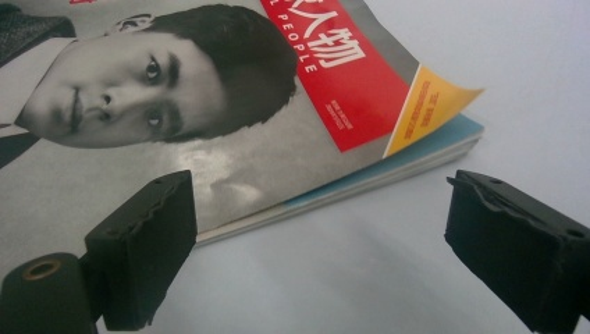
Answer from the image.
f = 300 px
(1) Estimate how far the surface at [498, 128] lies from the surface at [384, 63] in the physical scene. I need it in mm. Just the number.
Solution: 68
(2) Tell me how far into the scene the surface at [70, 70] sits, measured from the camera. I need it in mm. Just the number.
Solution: 169
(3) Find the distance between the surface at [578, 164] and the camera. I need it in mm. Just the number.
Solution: 145
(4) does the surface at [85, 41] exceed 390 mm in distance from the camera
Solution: nope
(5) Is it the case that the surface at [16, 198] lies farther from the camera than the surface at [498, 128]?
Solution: nope
